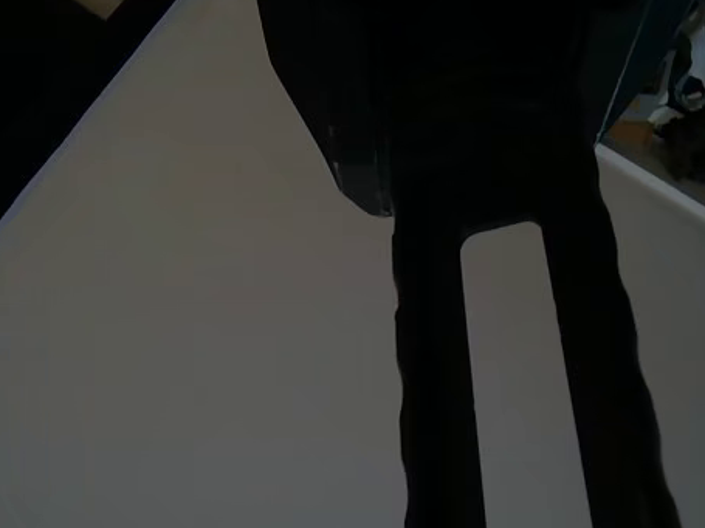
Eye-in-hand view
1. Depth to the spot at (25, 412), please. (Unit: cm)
It's 25.2 centimeters away.
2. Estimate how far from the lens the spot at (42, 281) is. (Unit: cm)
That's 28.0 centimeters.
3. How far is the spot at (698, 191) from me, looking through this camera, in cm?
Its depth is about 50.9 centimeters.
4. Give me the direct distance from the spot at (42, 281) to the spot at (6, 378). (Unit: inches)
Around 1.8 inches.
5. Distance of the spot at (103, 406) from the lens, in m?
It's 0.265 meters away.
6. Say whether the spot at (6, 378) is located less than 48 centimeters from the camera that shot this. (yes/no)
yes
